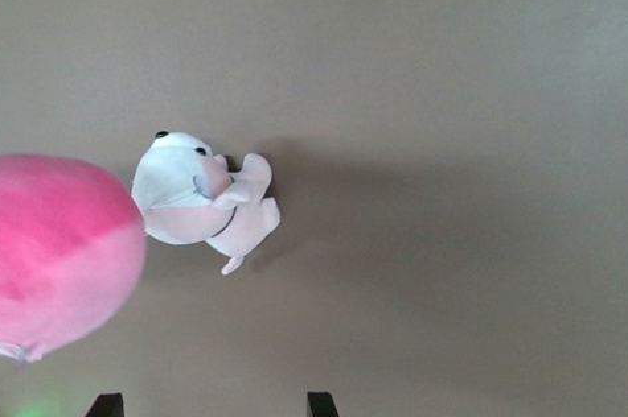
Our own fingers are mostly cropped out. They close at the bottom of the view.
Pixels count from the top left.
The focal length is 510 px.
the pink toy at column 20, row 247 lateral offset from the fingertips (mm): left: 129
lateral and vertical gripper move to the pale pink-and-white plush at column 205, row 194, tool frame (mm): left: 26, up: 55
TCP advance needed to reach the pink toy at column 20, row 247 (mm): 159
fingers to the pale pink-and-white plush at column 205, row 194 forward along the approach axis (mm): 331
